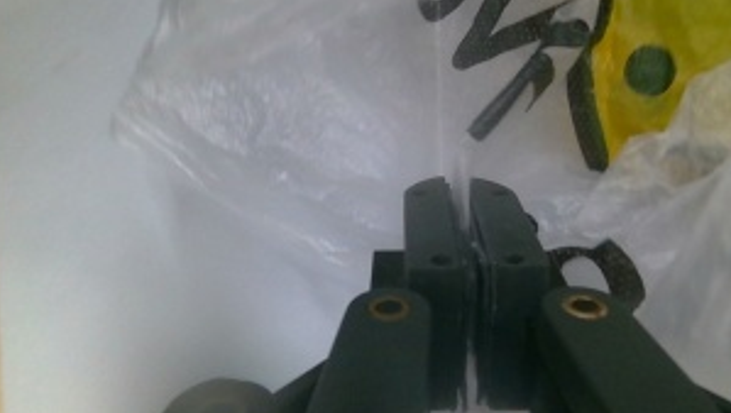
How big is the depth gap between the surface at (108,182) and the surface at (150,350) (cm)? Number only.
2.7
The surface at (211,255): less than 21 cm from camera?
yep
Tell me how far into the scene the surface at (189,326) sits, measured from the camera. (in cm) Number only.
13.6
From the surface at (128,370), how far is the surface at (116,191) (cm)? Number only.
5.3
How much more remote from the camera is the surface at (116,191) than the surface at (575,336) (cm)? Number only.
9.8
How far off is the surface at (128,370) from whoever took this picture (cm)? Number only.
13.6
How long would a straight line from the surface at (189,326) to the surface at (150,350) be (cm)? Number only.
1.1
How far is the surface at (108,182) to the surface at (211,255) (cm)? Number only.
4.6
